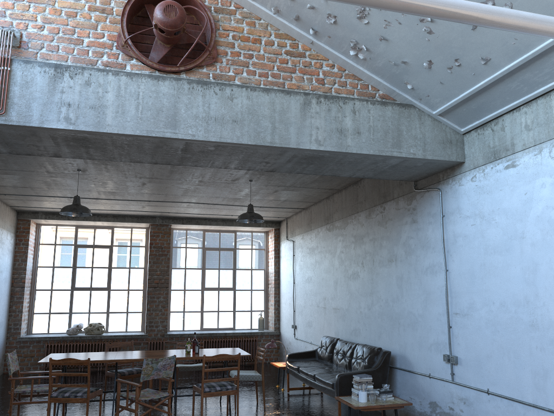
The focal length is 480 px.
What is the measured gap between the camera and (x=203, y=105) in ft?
16.7

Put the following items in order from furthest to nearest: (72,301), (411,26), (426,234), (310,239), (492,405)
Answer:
(72,301) > (310,239) > (426,234) > (492,405) > (411,26)

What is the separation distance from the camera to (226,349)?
332 inches

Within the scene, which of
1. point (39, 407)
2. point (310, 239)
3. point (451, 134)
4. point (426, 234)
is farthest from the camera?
point (310, 239)

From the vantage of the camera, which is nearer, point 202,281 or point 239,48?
point 239,48

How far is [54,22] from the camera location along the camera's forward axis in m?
4.91

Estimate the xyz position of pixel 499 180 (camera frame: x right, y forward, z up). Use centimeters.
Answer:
(244, 527, 31)

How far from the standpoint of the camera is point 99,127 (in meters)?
4.75

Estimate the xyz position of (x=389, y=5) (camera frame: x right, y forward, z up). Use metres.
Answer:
(0.48, 2.05, 0.87)

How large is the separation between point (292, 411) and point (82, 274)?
7.75 meters

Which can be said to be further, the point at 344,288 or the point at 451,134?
the point at 344,288

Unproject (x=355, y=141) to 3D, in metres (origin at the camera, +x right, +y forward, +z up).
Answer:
(0.89, 5.49, 0.76)

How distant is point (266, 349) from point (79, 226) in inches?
240

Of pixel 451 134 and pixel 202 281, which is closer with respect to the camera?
pixel 451 134

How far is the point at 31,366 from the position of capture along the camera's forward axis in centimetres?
1156

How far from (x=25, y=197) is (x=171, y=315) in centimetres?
507

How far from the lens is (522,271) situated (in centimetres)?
489

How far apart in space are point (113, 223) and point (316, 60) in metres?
8.84

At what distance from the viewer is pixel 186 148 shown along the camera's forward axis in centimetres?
530

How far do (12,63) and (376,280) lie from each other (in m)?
5.93

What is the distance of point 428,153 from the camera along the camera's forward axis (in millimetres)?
5728

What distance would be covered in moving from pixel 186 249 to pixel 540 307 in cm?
1049

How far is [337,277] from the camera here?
9.54 meters
